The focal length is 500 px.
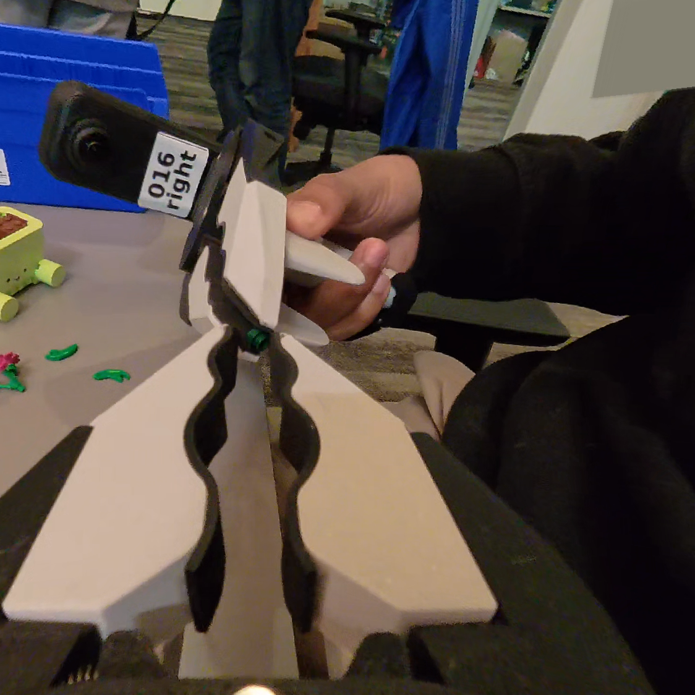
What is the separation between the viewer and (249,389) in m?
0.288

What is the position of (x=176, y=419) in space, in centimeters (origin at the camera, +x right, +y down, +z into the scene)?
(-3.4, 1.4, 9.2)

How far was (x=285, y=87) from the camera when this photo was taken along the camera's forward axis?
157.1 centimetres

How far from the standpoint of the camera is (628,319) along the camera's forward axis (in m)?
0.294

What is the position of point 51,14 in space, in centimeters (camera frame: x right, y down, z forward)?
(-65.7, -73.0, 104.6)

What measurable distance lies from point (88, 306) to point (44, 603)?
29.6 cm

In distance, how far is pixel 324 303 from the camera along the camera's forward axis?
249 millimetres

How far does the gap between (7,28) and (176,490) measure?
24.11 inches

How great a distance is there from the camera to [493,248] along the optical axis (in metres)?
0.313

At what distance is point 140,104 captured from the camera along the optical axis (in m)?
0.377

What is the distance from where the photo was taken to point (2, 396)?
0.770ft

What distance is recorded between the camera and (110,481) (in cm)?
7.6

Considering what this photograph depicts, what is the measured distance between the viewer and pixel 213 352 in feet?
0.380

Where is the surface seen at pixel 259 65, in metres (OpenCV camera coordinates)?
(-0.276, -0.823, 1.497)

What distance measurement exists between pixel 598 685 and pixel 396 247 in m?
0.243
